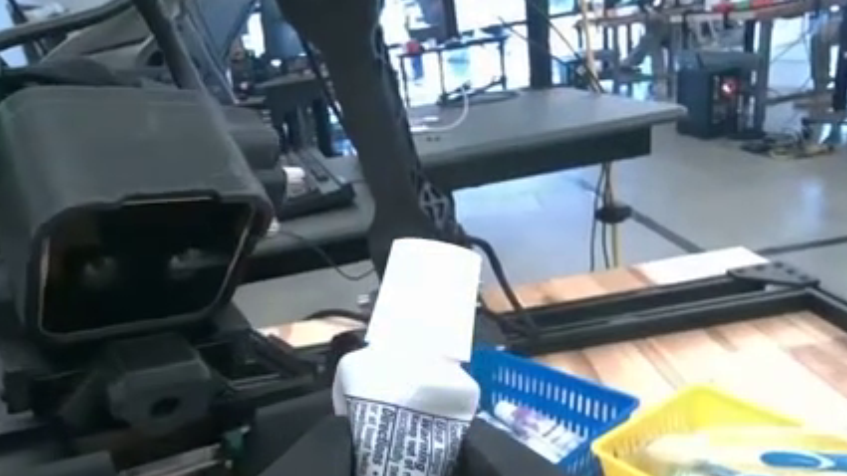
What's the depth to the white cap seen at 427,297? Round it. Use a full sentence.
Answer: Relative to the camera, the white cap seen at 427,297 sits at a depth of 11 cm.
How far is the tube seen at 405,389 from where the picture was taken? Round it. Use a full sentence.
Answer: In camera coordinates, the tube seen at 405,389 has a depth of 10 cm.
